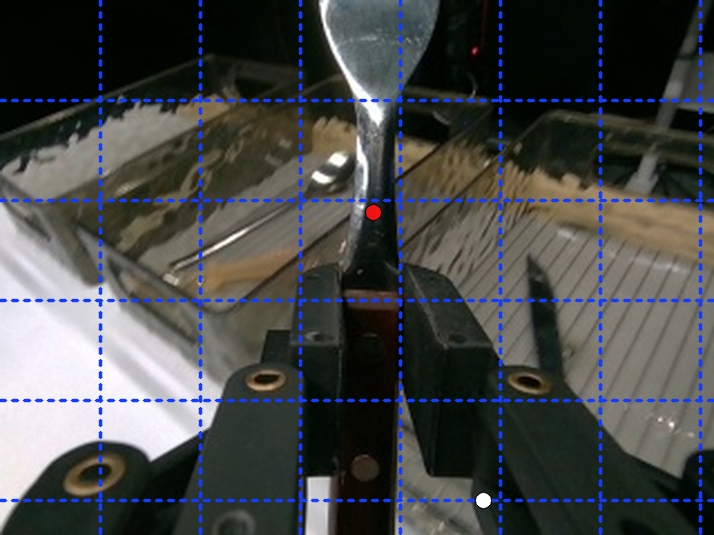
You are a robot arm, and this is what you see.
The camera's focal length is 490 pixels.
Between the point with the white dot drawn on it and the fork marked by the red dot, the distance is 2 in.
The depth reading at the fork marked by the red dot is 4 in.
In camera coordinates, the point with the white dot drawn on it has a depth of 3 in.
